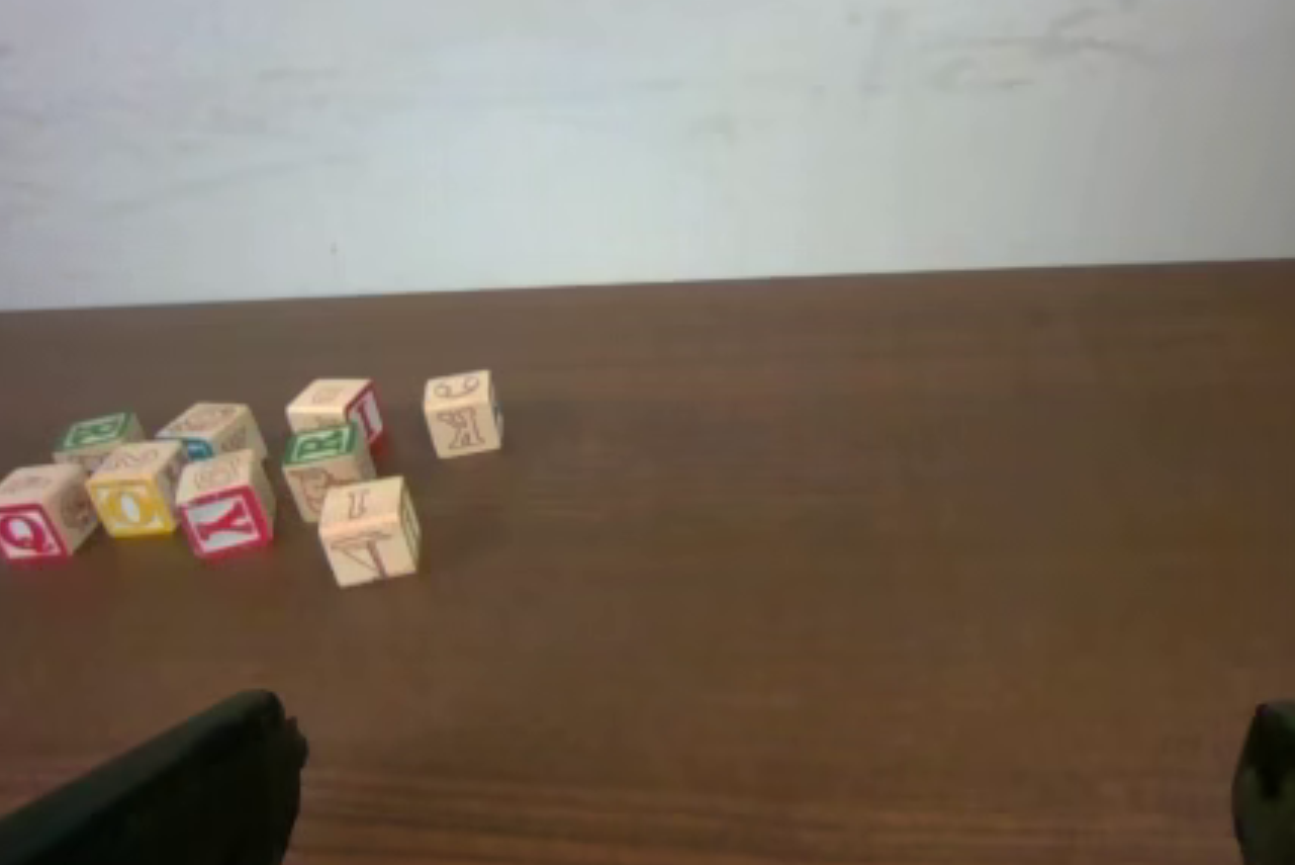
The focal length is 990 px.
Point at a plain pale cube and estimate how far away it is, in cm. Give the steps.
Position in the image: (462, 405)
Endpoints: (455, 374), (469, 452)
Apparent span = sqrt((469 - 455)**2 + (452 - 374)**2) = 79 px
True span ~ 3.8 cm
Depth = focal length * true span / apparent span = 990 * 3.8 / 79 = 47.6 cm
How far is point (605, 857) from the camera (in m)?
0.28
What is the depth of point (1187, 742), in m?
0.30
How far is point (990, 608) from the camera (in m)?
0.35
